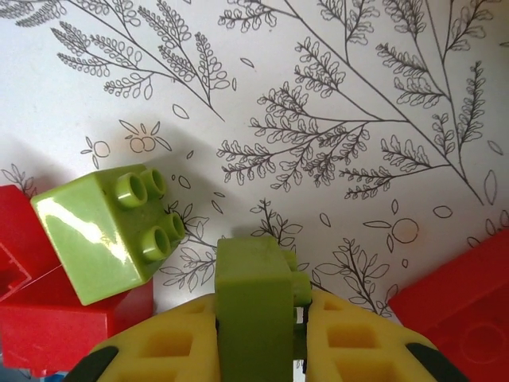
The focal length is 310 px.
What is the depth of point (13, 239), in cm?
9.3
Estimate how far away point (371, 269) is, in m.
0.109
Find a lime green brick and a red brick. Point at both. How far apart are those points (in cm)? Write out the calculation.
Lime green brick: at (251, 286), depth ≈ 7.2 cm
Red brick: at (72, 326), depth ≈ 8.3 cm
Gap across the image ≈ 5.1 cm
Depth gap = 8.3 − 7.2 = 1.1 cm
Total distance = √(gap across the image² + depth gap²) = √(5.1² + 1.1²) = 5.2 cm
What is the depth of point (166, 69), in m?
0.102
